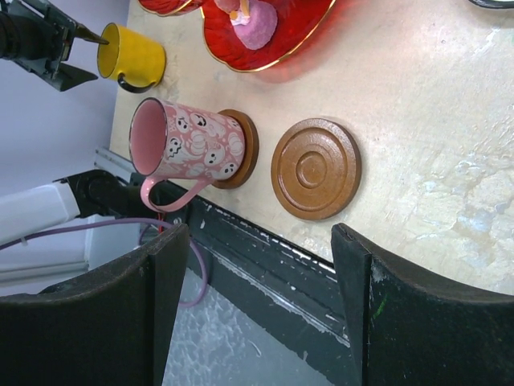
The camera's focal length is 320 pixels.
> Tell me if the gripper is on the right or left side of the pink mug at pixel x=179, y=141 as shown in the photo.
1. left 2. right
2
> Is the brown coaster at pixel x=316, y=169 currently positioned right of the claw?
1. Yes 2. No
1
